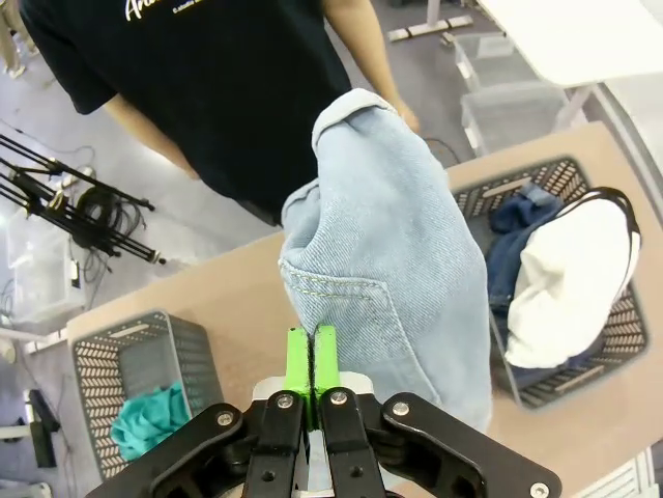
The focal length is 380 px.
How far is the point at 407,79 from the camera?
168.6cm

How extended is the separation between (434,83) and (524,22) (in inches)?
40.30

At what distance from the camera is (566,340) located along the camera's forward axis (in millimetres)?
369

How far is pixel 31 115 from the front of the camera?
2231 mm

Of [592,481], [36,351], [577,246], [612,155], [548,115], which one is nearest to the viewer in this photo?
[577,246]

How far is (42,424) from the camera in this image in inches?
58.14

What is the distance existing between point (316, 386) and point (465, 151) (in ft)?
5.38

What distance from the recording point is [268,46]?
0.43 metres

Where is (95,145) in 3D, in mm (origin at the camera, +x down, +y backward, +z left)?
(-701, -1961, 1471)

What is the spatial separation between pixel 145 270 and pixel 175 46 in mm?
1507

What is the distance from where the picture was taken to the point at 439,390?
0.17 meters

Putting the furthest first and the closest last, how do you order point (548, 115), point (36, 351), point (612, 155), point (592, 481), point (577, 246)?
point (36, 351), point (548, 115), point (612, 155), point (592, 481), point (577, 246)

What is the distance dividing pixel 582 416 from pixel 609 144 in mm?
502

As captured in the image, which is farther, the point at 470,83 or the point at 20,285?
the point at 20,285

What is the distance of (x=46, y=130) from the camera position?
6.961 feet

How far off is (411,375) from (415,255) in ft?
0.19

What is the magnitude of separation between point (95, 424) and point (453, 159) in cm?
156.3

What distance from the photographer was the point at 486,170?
23.48 inches

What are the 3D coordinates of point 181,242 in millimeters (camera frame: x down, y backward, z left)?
(-74, -1655, 693)

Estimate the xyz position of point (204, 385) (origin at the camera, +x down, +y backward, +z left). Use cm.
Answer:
(19.2, -52.8, 19.2)

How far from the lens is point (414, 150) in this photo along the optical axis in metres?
0.14

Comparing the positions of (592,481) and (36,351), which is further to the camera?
(36,351)

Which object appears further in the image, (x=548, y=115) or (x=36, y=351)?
(x=36, y=351)
